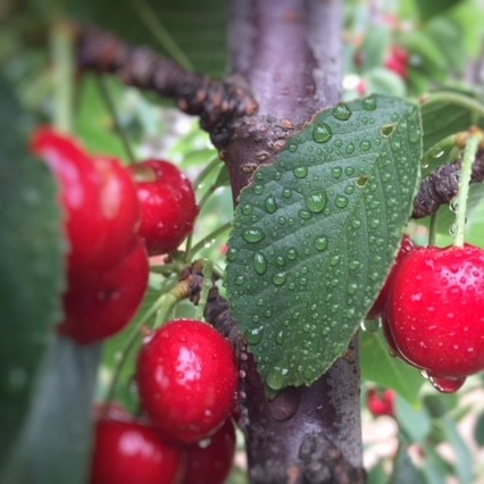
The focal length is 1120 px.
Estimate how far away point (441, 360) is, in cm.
19.3
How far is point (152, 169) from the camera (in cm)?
20.2
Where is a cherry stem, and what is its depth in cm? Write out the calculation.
Location: (139, 332)
Endpoints: (101, 415), (181, 281)
Size in the image = √((181 − 101)² + (415 − 281)²) = 156 px
Real size ≈ 3.1 cm
Distance = focal length × real size / size in the image = 1120 × 3.1 / 156 = 22.3 cm
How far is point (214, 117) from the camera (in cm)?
20.9
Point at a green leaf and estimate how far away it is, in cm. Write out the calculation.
Location: (323, 235)
Endpoints: (264, 376), (382, 97)
Size in the image = √((382 − 264)² + (376 − 97)²) = 303 px
Real size ≈ 5.5 cm
Distance = focal length × real size / size in the image = 1120 × 5.5 / 303 = 20.3 cm
